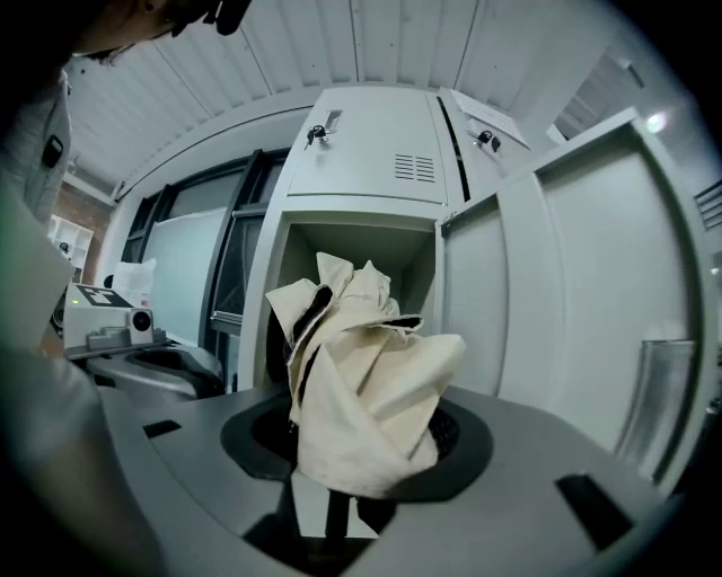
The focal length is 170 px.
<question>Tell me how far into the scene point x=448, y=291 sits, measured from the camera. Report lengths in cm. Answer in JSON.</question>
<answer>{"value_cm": 20.6}</answer>
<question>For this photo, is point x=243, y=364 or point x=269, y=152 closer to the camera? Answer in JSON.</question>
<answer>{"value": "point x=243, y=364"}</answer>
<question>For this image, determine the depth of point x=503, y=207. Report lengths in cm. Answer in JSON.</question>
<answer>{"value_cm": 12.8}</answer>
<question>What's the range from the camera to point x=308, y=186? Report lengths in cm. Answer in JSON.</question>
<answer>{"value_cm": 23.8}</answer>
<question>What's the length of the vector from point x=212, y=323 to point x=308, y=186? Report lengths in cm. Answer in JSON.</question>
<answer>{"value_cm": 137.6}</answer>
